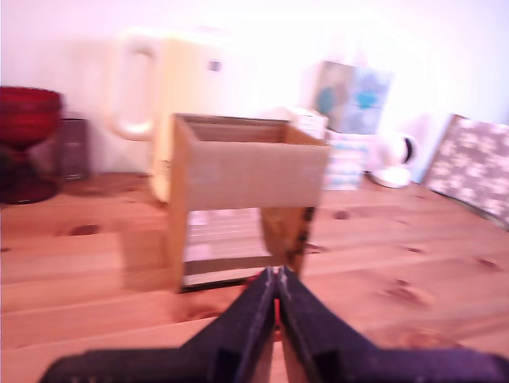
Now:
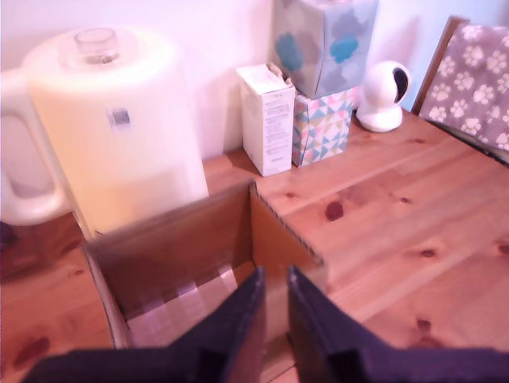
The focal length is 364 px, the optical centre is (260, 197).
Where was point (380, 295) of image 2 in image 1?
[368, 260]
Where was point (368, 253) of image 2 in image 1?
[363, 239]
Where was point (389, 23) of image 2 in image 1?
[404, 108]
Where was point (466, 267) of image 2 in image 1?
[445, 263]
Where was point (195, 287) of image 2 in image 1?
[222, 214]
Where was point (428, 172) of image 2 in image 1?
[424, 213]
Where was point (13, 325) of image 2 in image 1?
[73, 215]
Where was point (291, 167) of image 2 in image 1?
hidden
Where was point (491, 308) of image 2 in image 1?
[462, 286]
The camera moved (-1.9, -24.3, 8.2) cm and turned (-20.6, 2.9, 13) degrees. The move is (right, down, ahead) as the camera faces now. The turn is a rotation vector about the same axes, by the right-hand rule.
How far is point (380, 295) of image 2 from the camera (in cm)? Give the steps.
Match in image 1: (368, 260)
Lens distortion: small
Corrected for the turn = (368, 260) rotated by (20.6, -2.9, -13) degrees = (346, 105)
Disparity in y = 105 - 295 = -190 px
Pixels from centre = 105 - 197 = -92 px
Depth = (focal length × move down - pixels from centre × move ahead) / disparity = (364 × (-24.3) - (-92) × 8.2) / (-190) = (-8845.2 - (-754.4)) / (-190) = -8090.8 / (-190) = 42.6 cm
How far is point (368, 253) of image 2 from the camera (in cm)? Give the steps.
Match in image 1: (363, 239)
Lens distortion: small
Corrected for the turn = (363, 239) rotated by (20.6, -2.9, -13) degrees = (338, 84)
Disparity in y = 84 - 253 = -169 px
Pixels from centre = 84 - 197 = -113 px
Depth = (focal length × move down - pixels from centre × move ahead) / disparity = (364 × (-24.3) - (-113) × 8.2) / (-169) = (-8845.2 - (-926.6)) / (-169) = -7918.6 / (-169) = 46.9 cm
